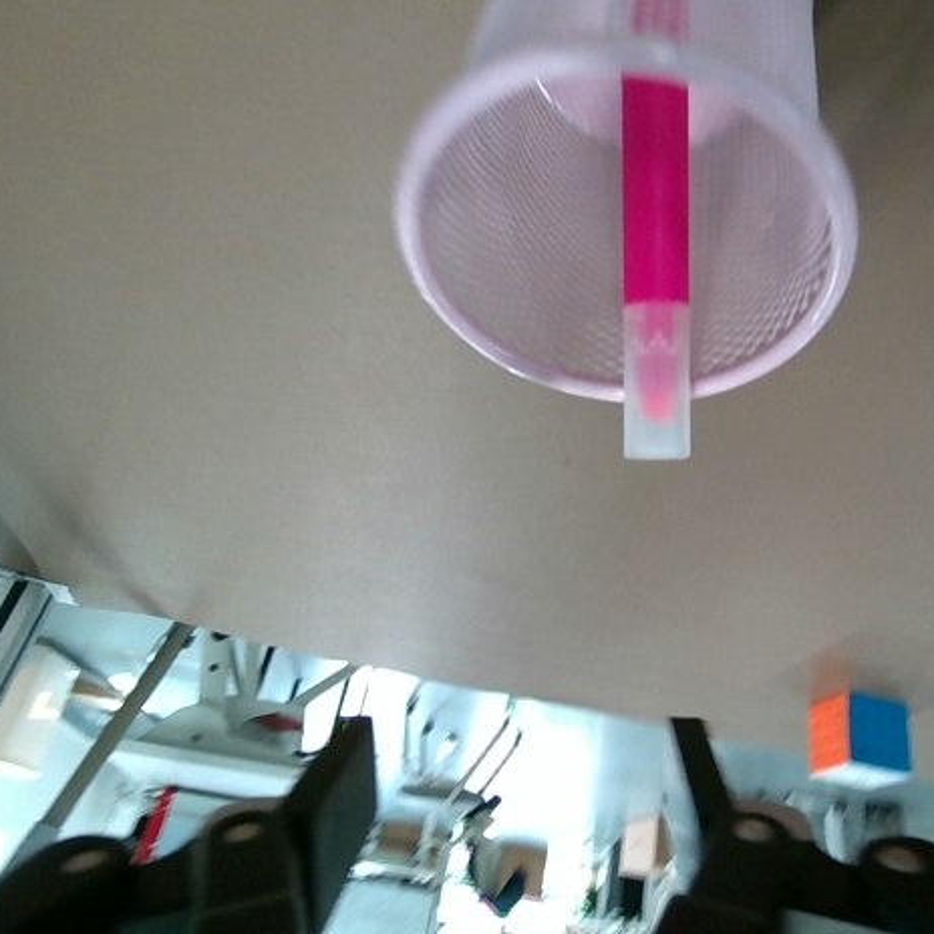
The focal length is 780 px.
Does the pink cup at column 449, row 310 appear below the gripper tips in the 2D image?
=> No.
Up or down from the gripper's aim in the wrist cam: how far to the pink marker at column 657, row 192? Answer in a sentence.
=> Relative to where the jaws point in the wrist view, the pink marker at column 657, row 192 is 119 mm up.
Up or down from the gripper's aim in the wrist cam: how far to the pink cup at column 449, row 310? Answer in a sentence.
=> Relative to where the jaws point in the wrist view, the pink cup at column 449, row 310 is 93 mm up.
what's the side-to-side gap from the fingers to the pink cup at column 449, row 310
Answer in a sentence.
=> Measured left/right from the fingertips, the pink cup at column 449, row 310 sits 15 mm to the left.
